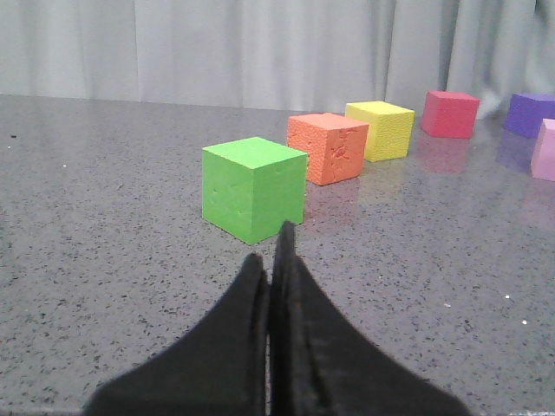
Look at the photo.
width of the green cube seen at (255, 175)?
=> ~0.082 m
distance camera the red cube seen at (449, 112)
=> ~0.633 m
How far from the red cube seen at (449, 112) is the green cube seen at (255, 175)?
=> ~0.443 m
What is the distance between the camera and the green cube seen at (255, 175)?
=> ~0.298 m
